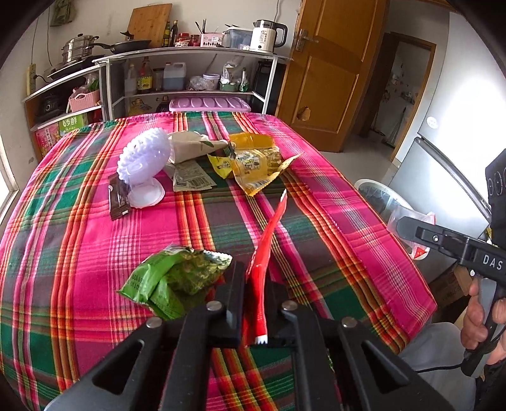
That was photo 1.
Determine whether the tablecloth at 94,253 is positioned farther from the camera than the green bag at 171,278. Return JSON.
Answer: {"value": true}
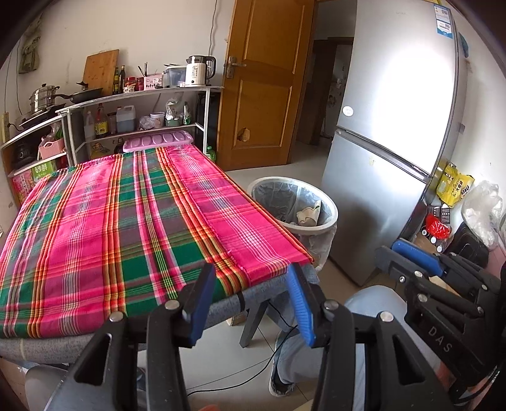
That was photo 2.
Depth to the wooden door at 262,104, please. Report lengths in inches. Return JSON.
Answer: {"value_in": 56.7}
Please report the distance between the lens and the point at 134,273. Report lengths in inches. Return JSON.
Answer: {"value_in": 8.2}
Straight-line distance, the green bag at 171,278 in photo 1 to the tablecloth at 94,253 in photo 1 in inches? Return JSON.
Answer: {"value_in": 3.9}
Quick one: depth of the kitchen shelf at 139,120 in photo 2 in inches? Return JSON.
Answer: {"value_in": 48.9}
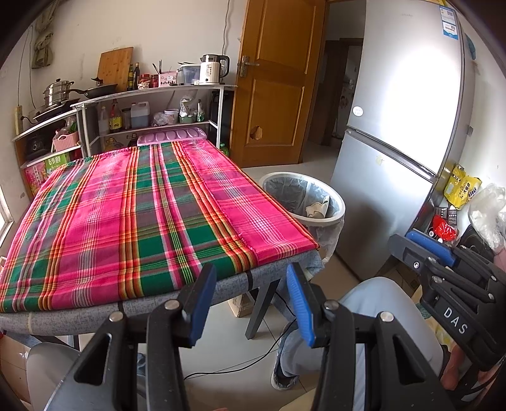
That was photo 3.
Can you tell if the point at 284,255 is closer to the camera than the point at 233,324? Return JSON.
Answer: {"value": true}
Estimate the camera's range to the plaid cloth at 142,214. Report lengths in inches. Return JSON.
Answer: {"value_in": 11.5}
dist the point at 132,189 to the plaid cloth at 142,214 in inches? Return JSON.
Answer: {"value_in": 4.1}
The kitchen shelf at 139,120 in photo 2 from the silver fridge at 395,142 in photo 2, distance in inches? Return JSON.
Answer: {"value_in": 65.9}
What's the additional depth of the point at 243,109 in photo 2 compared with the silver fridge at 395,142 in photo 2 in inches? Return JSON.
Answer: {"value_in": 33.9}
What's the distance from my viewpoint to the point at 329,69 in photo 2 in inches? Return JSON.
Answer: {"value_in": 87.2}
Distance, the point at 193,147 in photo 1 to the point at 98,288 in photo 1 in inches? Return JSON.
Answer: {"value_in": 8.0}
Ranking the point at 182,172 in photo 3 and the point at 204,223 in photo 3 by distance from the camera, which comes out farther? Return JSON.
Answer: {"value": "point at 182,172 in photo 3"}
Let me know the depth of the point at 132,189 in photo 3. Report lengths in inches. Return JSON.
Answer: {"value_in": 13.8}
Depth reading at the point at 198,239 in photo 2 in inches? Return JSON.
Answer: {"value_in": 10.8}
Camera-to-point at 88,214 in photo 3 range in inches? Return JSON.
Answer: {"value_in": 10.5}
